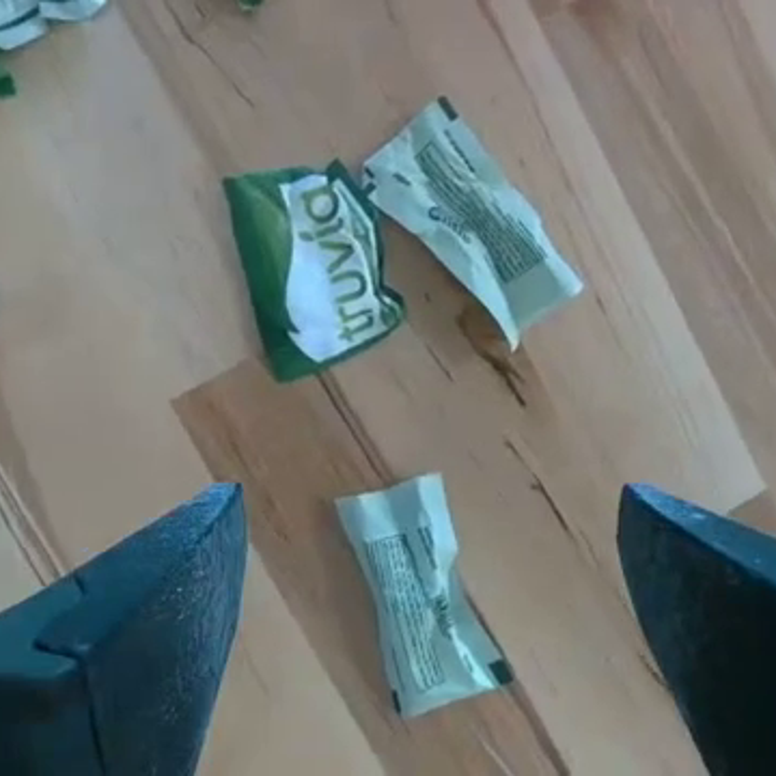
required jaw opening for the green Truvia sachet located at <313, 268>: 3.5 cm
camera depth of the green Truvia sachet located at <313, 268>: 17.5 cm
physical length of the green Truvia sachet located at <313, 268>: 4.9 cm
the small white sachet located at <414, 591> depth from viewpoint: 18.3 cm
